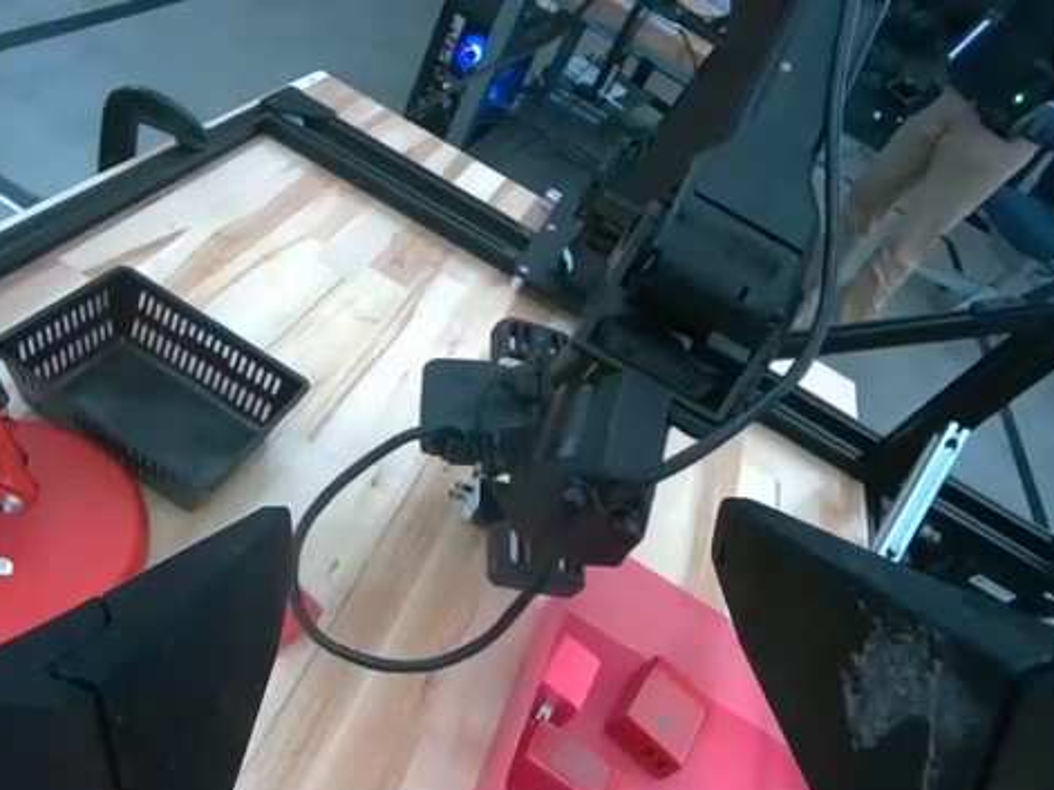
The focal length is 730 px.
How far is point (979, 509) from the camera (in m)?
0.762
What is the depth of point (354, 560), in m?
0.470
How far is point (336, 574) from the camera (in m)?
0.459
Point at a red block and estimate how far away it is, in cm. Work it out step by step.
Pixel: (654, 723)
Endpoints: (630, 753), (688, 685)
Span in pixels = sqrt((688 - 630)**2 + (753 - 685)**2) = 89 px
Physical span ~ 5.6 cm
Distance from the camera = focal length * physical span / span in pixels = 730 * 5.6 / 89 = 45.9 cm
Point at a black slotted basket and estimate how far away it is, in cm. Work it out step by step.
Pixel: (133, 370)
Endpoints: (43, 311), (252, 448)
Span in pixels = sqrt((252 - 43)**2 + (448 - 311)**2) = 250 px
Physical span ~ 15.4 cm
Distance from the camera = focal length * physical span / span in pixels = 730 * 15.4 / 250 = 45.0 cm
